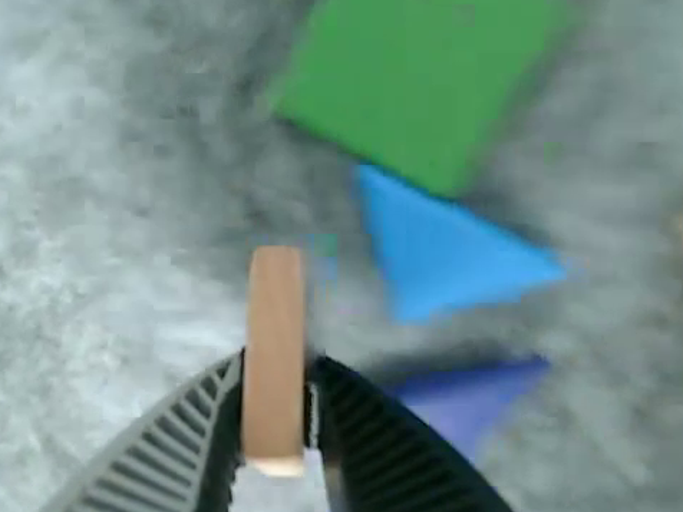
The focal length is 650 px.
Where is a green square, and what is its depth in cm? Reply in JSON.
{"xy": [431, 56], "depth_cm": 11.8}
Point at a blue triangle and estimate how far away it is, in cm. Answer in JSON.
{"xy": [452, 256], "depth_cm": 13.2}
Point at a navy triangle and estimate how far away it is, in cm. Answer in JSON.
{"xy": [465, 397], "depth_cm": 14.3}
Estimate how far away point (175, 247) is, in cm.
13.8
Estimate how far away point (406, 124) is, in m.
0.122
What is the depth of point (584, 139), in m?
0.128
